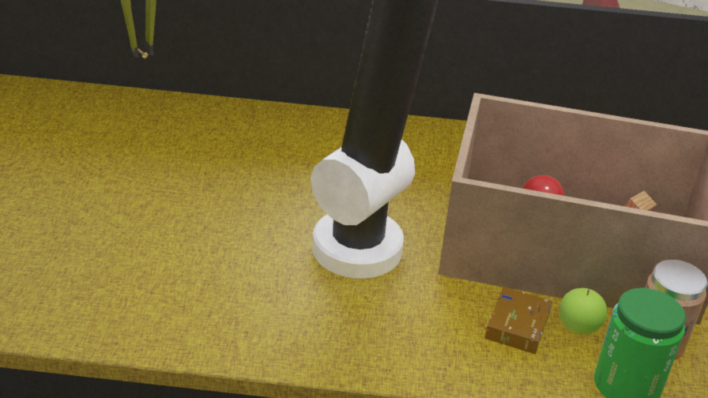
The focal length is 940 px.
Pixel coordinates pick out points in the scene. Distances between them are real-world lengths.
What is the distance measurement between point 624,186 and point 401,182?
1.374 ft

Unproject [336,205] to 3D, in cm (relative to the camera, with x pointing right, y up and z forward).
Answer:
(-2.5, -1.0, 133.1)

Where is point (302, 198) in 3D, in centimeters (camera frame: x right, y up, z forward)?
(-8.5, 0.1, 153.6)

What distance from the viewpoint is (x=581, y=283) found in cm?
135.0

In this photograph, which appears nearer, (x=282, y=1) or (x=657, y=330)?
(x=657, y=330)

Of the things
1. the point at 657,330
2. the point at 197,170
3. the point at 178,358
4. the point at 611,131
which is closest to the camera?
the point at 657,330

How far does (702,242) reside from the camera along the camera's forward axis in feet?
4.156

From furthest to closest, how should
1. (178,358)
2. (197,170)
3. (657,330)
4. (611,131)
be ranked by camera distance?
(197,170), (611,131), (178,358), (657,330)

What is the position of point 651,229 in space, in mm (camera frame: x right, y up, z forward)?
(403, -41, 1274)

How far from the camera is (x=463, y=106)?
175.4 centimetres

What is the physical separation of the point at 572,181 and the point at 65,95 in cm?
93.4

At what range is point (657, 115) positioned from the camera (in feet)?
5.671

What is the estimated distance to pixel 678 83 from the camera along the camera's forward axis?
5.535 feet

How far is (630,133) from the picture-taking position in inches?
58.07

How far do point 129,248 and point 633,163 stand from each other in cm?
79.8

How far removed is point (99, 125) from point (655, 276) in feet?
3.232

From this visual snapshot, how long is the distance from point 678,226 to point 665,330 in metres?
0.191

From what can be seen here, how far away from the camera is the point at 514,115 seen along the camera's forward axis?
1.502m

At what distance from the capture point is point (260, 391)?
1217 mm

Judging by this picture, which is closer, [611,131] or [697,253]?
[697,253]

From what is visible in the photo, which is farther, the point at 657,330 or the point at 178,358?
the point at 178,358

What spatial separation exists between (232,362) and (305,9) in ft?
2.328

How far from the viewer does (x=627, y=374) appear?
3.845ft
